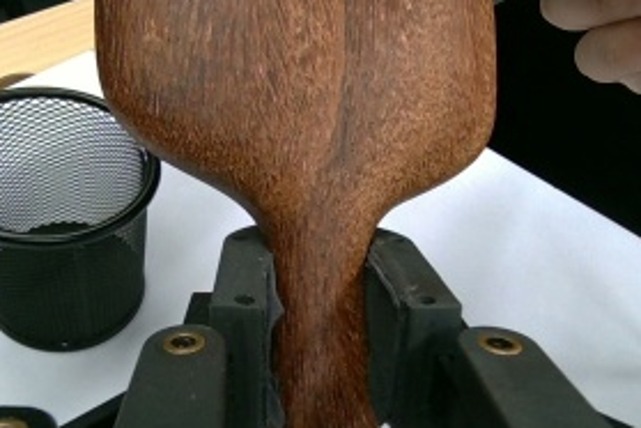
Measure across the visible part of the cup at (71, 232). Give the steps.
Actual size ~ 12.4 cm
Opposite edges: (0, 93), (119, 327)
Apparent size = sqrt((119 - 0)**2 + (327 - 93)**2) = 263 px
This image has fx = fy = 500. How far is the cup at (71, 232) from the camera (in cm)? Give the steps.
Distance = focal length * actual size / apparent size = 500 * 12.4 / 263 = 23.6 cm
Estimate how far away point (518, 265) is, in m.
0.387
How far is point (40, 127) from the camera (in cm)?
23.6
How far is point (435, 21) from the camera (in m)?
0.099
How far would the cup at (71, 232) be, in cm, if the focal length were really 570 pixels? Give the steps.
Distance = focal length * actual size / apparent size = 570 * 12.4 / 263 = 26.9 cm
